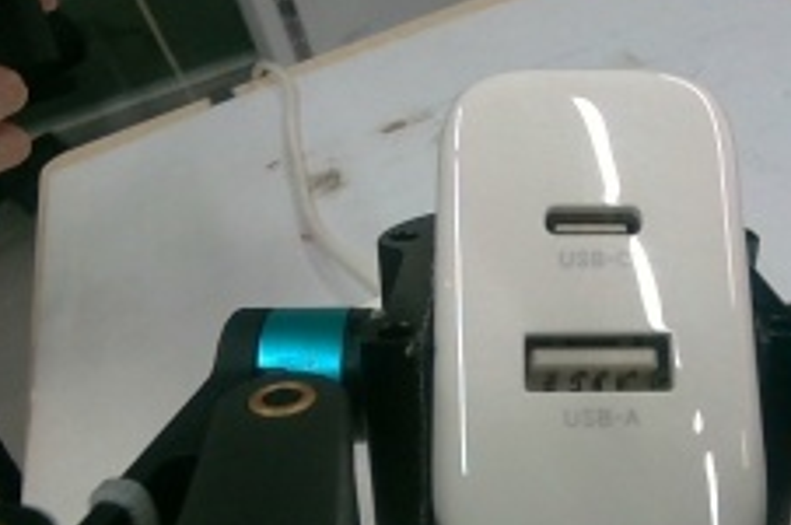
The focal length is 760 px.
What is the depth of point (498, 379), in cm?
8.3
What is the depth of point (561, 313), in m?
0.085
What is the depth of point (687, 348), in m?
0.084
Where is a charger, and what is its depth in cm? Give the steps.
Position in the image: (603, 358)
Edge pixels: (435, 336), (750, 336)
Size in pixels = 750 − 435 = 315 px
Actual size ≈ 3.5 cm
Distance = focal length × actual size ÷ size in pixels = 760 × 3.5 ÷ 315 = 8.4 cm
